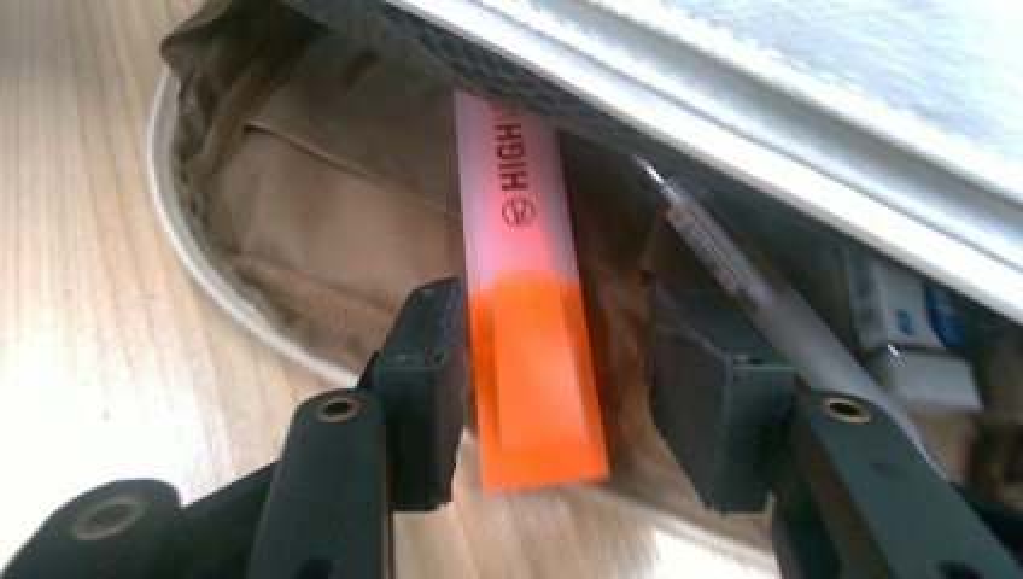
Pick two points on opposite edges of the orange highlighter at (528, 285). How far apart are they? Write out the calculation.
Actual size ~ 2.0 cm
Edges: (468, 292), (578, 280)
Size in the image = sqrt((578 - 468)**2 + (292 - 280)**2) = 111 px
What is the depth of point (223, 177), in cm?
13.3
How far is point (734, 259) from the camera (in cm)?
12.1
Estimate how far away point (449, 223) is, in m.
0.132
